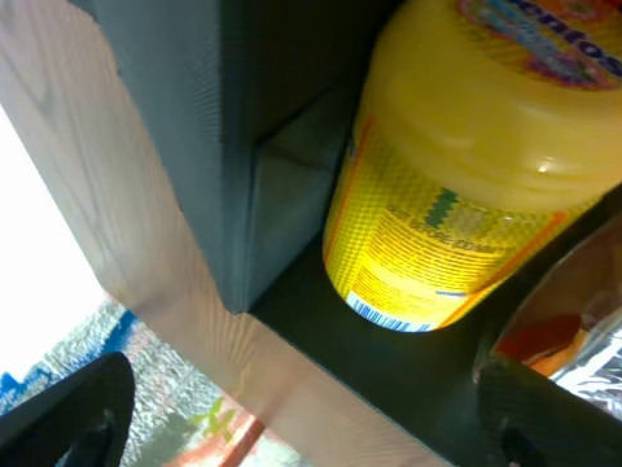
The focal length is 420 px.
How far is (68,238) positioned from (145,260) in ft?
0.88

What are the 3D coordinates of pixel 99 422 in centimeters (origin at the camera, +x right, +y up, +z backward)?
(-3.9, -3.5, -7.7)

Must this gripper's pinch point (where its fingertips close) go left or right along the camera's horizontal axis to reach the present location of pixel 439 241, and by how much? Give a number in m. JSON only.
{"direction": "right", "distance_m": 0.029}

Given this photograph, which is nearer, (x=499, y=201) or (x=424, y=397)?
(x=499, y=201)

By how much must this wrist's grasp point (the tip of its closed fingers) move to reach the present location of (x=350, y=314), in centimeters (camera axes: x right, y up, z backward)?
(1.4, 0.8, -4.2)

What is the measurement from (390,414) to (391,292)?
1.57 inches

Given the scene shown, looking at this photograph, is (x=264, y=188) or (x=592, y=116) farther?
(x=264, y=188)

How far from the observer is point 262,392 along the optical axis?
0.58m

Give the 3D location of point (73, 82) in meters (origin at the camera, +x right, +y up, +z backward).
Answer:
(-0.165, 0.105, -0.286)

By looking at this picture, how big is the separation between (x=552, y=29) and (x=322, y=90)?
0.138ft

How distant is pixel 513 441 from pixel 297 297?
0.07 metres

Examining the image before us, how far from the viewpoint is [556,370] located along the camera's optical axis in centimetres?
9.1

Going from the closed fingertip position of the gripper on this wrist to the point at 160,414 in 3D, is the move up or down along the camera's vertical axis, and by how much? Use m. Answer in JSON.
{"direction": "down", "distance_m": 0.285}

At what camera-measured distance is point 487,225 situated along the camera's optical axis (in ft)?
0.27

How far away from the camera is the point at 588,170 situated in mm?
69

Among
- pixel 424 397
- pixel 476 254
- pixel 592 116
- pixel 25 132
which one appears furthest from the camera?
pixel 25 132

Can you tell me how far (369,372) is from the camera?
0.425 feet

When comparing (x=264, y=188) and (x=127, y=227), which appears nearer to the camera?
(x=264, y=188)

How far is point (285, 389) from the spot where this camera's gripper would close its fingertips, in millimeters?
425

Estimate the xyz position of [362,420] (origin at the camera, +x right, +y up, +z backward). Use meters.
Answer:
(0.048, -0.178, -0.400)

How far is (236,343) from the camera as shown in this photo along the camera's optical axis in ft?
1.60

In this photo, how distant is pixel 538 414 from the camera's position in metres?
0.07

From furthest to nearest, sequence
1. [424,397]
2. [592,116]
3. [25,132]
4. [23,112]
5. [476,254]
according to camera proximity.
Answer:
[25,132], [23,112], [424,397], [476,254], [592,116]

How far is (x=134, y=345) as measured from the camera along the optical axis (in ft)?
2.56

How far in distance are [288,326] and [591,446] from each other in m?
0.09

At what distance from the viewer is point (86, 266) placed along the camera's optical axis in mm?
747

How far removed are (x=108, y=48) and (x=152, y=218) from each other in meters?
0.17
